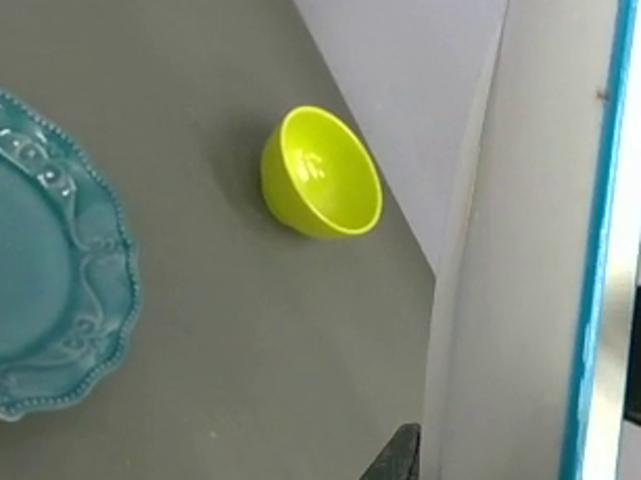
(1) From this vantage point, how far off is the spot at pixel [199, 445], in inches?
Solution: Its depth is about 21.7 inches.
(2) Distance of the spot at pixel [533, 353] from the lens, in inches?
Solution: 3.0 inches, roughly.
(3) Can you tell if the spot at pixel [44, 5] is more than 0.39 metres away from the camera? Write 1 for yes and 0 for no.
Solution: 1
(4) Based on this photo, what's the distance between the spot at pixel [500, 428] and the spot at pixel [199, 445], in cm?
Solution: Close to 49.9 centimetres.
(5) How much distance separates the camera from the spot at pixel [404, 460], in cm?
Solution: Somewhere near 11.8 centimetres.
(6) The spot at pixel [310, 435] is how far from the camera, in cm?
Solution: The depth is 62.2 centimetres.
